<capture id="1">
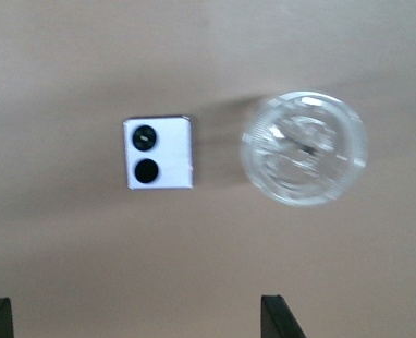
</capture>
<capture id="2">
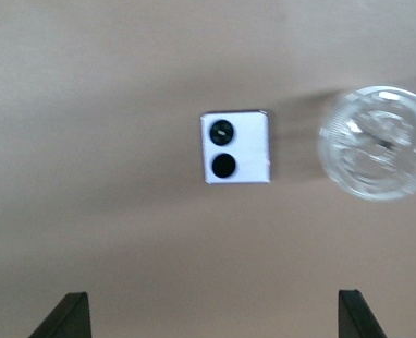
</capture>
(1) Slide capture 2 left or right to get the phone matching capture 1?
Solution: left
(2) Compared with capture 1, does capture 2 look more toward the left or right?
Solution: left
